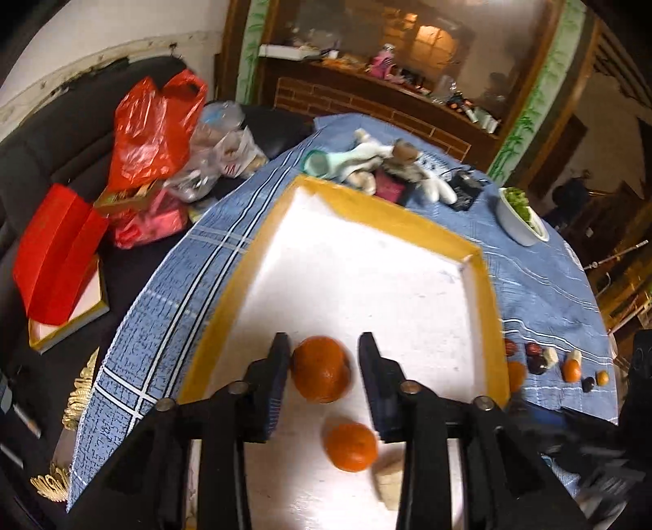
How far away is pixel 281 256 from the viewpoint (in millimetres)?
227

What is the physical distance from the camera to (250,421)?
6.8 centimetres

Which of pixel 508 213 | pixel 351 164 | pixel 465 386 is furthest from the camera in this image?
pixel 508 213

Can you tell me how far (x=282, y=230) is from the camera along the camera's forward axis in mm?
240

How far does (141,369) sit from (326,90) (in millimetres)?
1221

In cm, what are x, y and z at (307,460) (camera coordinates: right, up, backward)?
(-1.2, -12.4, -13.3)

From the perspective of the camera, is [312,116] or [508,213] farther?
[312,116]

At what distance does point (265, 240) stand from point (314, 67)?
1118 millimetres

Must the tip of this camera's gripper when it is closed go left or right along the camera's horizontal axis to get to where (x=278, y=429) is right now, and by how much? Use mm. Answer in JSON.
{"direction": "left", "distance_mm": 30}

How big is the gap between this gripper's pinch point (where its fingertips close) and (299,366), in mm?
21

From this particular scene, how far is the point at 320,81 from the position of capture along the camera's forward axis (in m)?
0.900

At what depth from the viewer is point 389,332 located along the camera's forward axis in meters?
0.209

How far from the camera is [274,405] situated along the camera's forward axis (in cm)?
7.9

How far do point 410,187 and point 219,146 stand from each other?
719 mm

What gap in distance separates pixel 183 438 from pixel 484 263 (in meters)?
0.306

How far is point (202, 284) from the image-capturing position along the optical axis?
179 mm

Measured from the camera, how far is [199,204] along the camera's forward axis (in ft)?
2.136

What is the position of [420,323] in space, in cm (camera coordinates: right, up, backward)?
(9.2, -4.7, -22.3)

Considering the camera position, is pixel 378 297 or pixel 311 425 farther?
pixel 378 297

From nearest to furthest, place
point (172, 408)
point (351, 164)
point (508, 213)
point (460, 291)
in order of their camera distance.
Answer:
point (172, 408) → point (460, 291) → point (351, 164) → point (508, 213)

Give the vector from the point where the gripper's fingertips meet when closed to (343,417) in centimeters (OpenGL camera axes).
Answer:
(1.4, -6.7, -2.7)

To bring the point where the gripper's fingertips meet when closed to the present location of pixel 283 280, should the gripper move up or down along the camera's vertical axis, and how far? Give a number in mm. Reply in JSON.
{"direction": "up", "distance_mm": 30}

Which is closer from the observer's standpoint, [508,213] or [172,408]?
[172,408]

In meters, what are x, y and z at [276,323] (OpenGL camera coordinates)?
(-0.037, -0.038, -0.189)

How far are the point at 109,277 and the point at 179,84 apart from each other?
520mm

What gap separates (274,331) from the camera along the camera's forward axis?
0.184 metres

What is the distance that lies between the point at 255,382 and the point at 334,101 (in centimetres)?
121.2
